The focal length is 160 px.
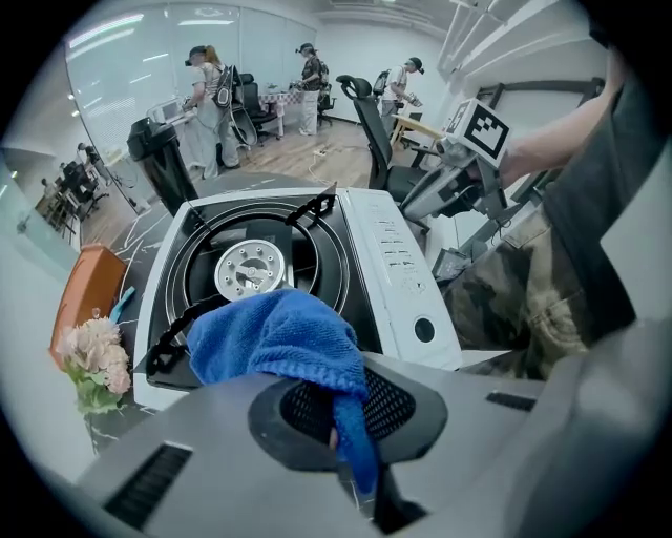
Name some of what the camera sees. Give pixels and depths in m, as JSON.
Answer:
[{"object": "silver burner", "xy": [249, 270], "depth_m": 0.141}, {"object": "blue cloth", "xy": [274, 333], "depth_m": 0.087}]

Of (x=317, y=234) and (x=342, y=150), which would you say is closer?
(x=317, y=234)

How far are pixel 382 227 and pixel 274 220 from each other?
12.7cm

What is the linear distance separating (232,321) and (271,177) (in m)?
0.393

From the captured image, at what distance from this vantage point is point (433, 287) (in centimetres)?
15.5

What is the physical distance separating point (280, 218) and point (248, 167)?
2323 mm

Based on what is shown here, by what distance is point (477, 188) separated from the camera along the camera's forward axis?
163mm

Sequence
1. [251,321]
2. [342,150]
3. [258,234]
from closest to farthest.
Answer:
[251,321]
[258,234]
[342,150]

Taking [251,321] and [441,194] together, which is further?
[441,194]

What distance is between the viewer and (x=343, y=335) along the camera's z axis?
91 millimetres

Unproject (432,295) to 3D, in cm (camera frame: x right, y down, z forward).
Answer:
(9.5, 2.5, 15.0)

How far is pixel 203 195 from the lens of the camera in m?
0.294

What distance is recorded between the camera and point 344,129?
284.6 cm

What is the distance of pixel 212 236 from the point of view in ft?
0.478

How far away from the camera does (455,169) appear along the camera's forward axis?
157 millimetres

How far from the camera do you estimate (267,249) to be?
148 mm

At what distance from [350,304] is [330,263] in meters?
0.044

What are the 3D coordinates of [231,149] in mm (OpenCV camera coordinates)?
(-1312, -1477, 1418)
